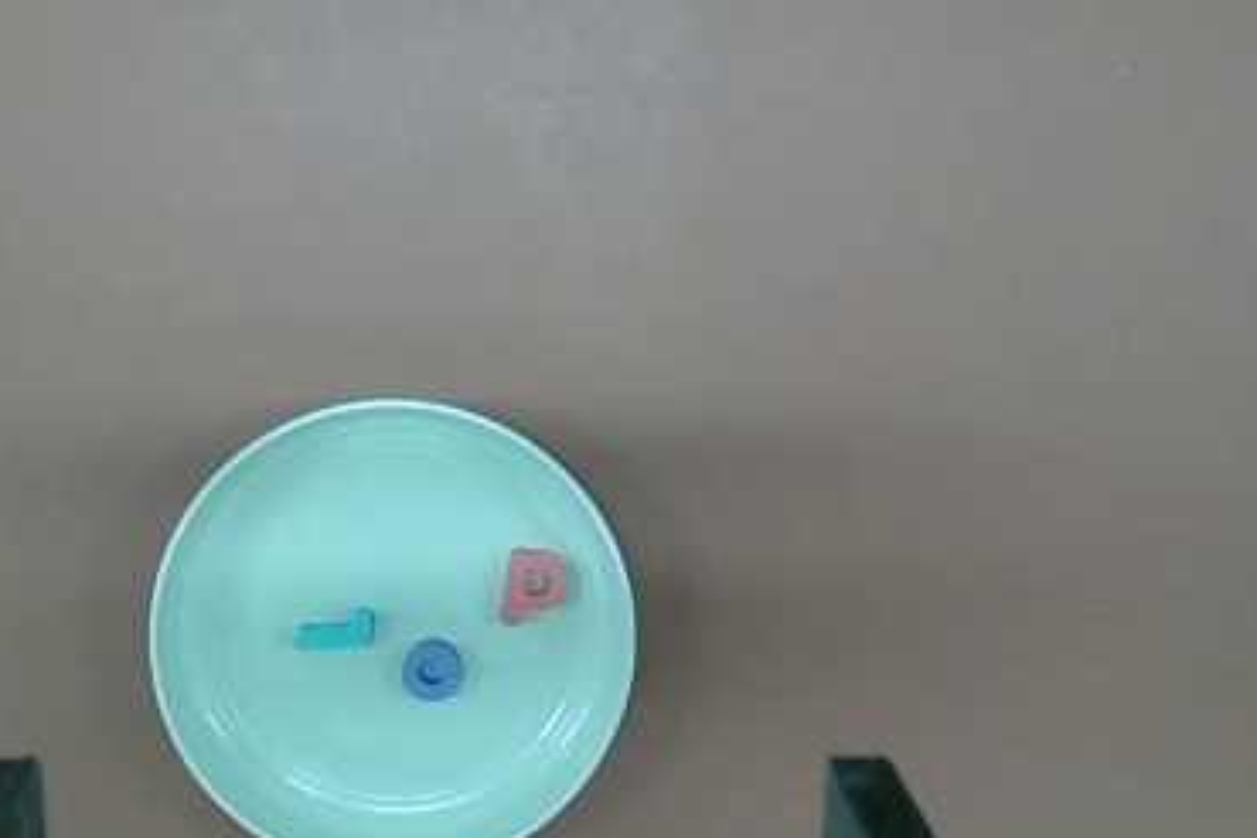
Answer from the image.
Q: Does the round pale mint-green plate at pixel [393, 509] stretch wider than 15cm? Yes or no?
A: yes
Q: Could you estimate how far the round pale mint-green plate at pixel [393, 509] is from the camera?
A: 55.7cm
